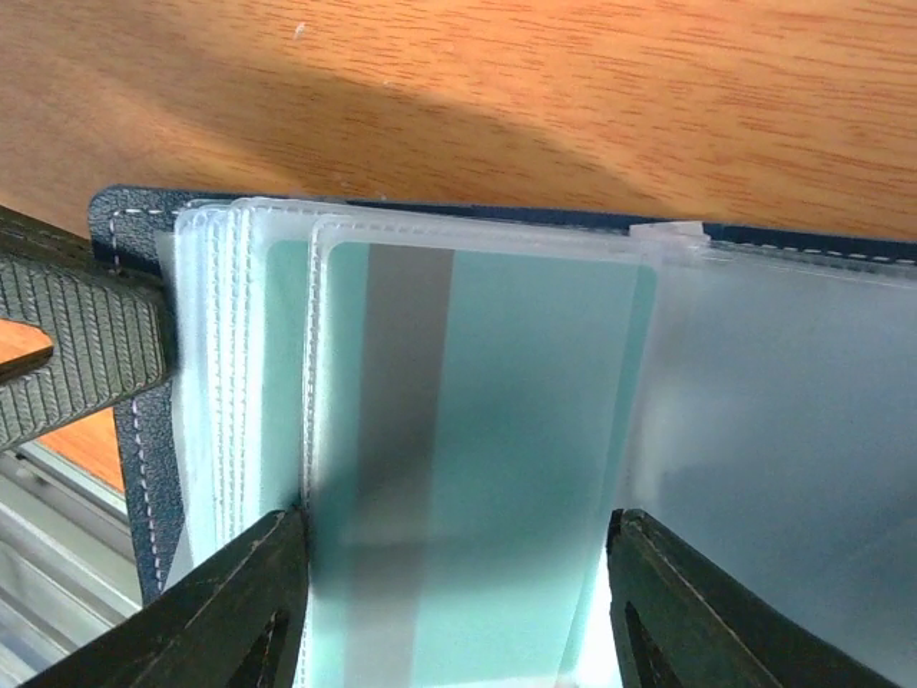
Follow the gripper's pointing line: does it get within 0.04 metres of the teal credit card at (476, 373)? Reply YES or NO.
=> YES.
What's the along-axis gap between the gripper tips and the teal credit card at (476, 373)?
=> 0.3 inches.
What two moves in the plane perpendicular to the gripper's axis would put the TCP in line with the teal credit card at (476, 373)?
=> 0.1 inches right, 1.1 inches up.
